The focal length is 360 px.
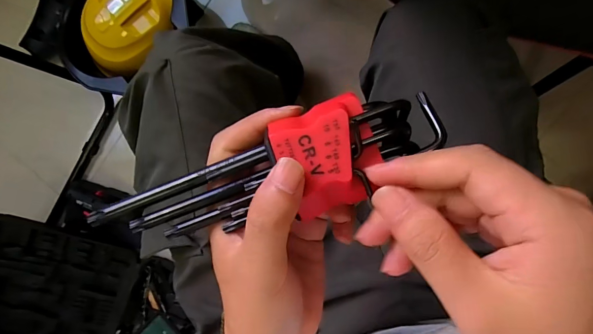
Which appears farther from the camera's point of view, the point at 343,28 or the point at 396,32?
the point at 343,28

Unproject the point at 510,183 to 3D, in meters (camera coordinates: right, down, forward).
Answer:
(0.080, 0.006, 0.134)

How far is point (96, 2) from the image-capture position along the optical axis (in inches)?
29.02

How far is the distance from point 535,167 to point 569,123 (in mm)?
541

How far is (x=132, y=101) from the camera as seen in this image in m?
0.375

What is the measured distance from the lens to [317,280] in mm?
222

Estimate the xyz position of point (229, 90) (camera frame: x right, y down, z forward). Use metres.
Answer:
(-0.069, -0.078, 0.368)

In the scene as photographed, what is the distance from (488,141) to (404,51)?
127mm

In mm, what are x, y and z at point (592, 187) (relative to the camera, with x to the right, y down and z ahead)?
(695, 48, 845)

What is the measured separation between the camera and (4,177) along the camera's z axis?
1117 millimetres

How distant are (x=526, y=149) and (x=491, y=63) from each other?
0.101 metres

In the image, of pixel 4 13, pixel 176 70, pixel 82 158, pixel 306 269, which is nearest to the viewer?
pixel 306 269

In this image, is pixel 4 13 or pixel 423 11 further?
pixel 4 13

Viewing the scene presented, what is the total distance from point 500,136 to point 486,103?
36mm

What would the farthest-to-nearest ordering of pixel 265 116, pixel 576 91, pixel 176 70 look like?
pixel 576 91, pixel 176 70, pixel 265 116

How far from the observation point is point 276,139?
17.2 cm

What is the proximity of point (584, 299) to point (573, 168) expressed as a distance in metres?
0.904

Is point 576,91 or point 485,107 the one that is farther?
point 576,91

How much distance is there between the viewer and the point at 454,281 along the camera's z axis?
13.8cm

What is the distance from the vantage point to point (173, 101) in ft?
1.159

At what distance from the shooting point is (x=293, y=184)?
6.24 inches

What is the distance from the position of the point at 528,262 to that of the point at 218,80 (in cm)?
30.7

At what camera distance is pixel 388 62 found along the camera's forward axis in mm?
391
